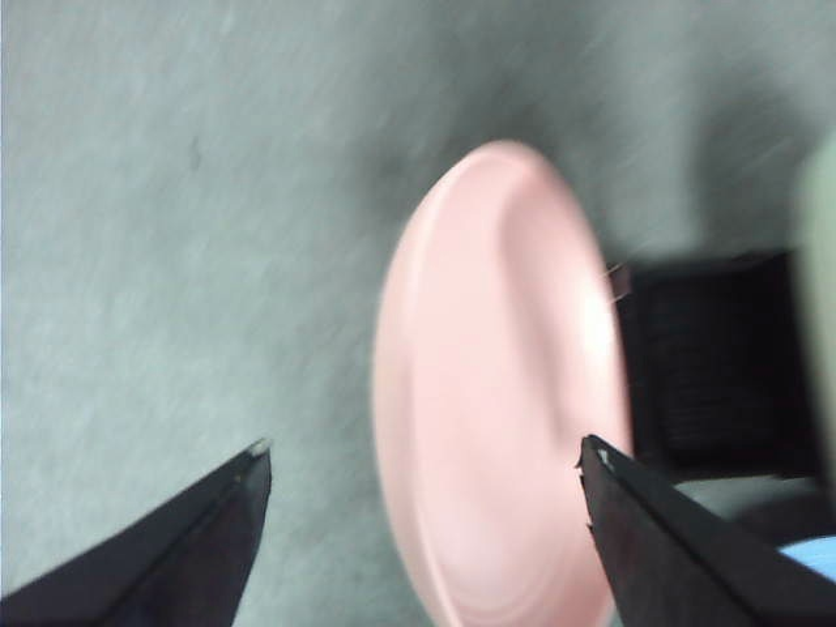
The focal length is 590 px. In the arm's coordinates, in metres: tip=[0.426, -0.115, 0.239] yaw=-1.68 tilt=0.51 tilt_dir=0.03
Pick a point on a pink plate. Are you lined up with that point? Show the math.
Pink plate: at (504, 393)
Where the gripper would land: (453, 432)
Gap right in the image ≈ 0.022 m
Gap up in the image ≈ 0.014 m
Image right, in the arm's axes = (cos(yaw), sin(yaw)) = (cos(-1.68), sin(-1.68)) = (-0.109, -0.994)
Image up, in the arm's axes = (-sin(yaw), cos(yaw)) = (0.994, -0.109)
Move = gap right × image right + gap up × image up = 0.022 × (-0.109, -0.994) + 0.014 × (0.994, -0.109) = (0.012, -0.023) m
Goal = tip + move = (0.426, -0.115) + (0.012, -0.023) = (0.438, -0.138) m
Distance to move = √(0.012² + (-0.023)²) = 0.026 m
Lined up (within 0.02 m)? 0.026 ≥ 0.02, so no
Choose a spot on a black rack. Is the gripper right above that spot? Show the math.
Black rack: at (707, 358)
Where the gripper would land: (453, 432)
Gap right in the image ≈ 0.131 m
Gap up in the image ≈ 0.032 m
Image right, in the arm's axes = (cos(yaw), sin(yaw)) = (cos(-1.68), sin(-1.68)) = (-0.109, -0.994)
Image up, in the arm's axes = (-sin(yaw), cos(yaw)) = (0.994, -0.109)
Move = gap right × image right + gap up × image up = 0.131 × (-0.109, -0.994) + 0.032 × (0.994, -0.109) = (0.018, -0.134) m
Goal = tip + move = (0.426, -0.115) + (0.018, -0.134) = (0.444, -0.249) m
Distance to move = √(0.018² + (-0.134)²) = 0.135 m
Lined up (within 0.02 m)? 0.135 ≥ 0.02, so no
